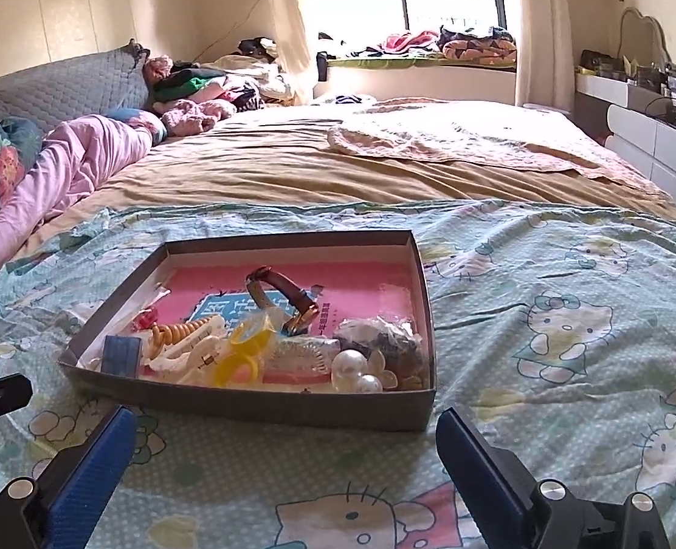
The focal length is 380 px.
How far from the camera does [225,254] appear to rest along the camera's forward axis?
0.434 m

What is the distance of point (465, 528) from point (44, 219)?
3.483ft

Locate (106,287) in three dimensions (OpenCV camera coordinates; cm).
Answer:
(-29.9, 1.2, 41.7)

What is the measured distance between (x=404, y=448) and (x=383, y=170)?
0.569 m

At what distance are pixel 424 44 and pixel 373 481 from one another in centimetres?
314.4

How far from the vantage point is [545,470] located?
186mm

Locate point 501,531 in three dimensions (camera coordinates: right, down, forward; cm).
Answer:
(4.1, 5.8, 6.6)

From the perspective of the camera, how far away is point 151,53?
6.319 ft

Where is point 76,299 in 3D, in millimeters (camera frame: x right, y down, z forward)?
(-334, 26, 395)

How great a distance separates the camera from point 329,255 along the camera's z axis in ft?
1.384

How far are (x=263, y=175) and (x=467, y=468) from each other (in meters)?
0.725

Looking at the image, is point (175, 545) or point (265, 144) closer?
point (175, 545)

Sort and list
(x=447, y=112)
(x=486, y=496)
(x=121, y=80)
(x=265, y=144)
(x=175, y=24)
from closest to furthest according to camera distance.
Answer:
(x=486, y=496) < (x=265, y=144) < (x=447, y=112) < (x=121, y=80) < (x=175, y=24)

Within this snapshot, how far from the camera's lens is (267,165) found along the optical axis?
32.66 inches

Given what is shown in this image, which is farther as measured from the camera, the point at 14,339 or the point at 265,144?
the point at 265,144

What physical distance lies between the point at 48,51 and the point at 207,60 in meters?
1.368

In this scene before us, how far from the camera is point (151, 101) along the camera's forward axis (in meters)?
1.909

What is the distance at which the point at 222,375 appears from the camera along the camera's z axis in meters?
0.260

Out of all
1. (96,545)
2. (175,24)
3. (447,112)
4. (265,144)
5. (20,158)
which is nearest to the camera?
(96,545)

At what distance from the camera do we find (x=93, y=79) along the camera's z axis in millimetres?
1483

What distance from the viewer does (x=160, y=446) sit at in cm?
22.4

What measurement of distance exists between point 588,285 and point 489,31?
2783 millimetres

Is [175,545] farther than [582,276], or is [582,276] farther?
[582,276]
